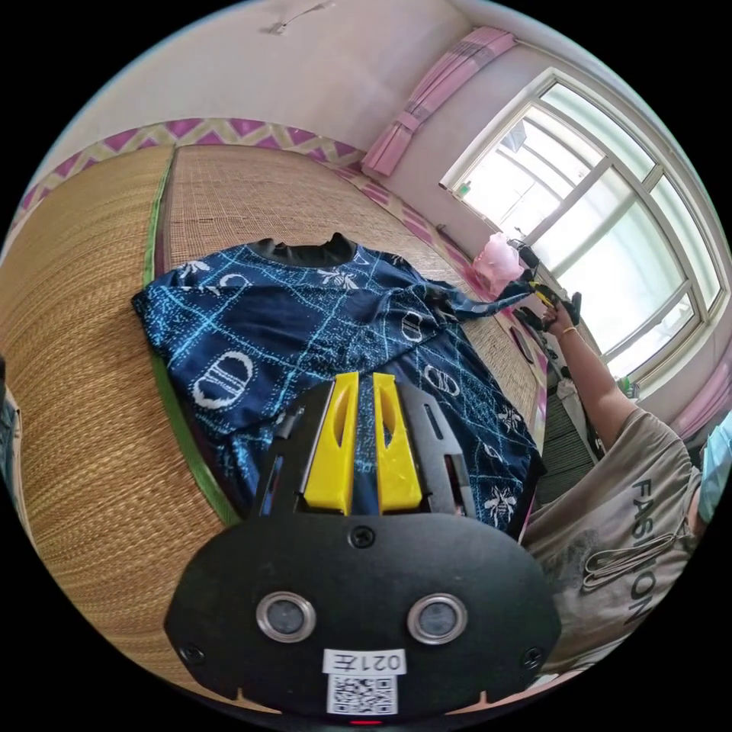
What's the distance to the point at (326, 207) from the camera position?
22.2 in.
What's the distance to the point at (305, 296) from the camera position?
11.6 in.
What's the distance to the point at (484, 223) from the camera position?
43.0 in.
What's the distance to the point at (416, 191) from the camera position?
48.6 in.
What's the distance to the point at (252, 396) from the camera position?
7.5 in.
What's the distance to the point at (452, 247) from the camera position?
45.4 in.
